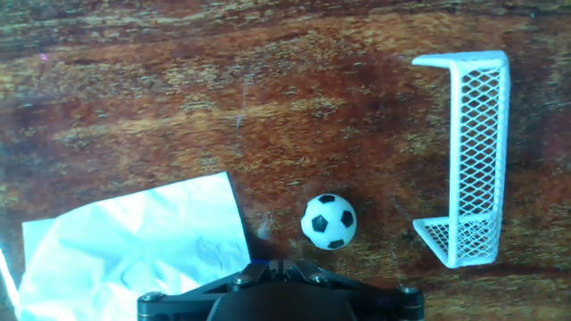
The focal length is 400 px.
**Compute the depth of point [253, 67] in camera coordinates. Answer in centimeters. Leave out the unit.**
25.3

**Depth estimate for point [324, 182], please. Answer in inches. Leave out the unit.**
10.8

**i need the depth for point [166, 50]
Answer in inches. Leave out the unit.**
9.8

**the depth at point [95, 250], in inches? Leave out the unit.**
10.3

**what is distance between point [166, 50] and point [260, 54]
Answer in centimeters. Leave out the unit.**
5.8

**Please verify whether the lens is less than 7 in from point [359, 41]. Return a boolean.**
false

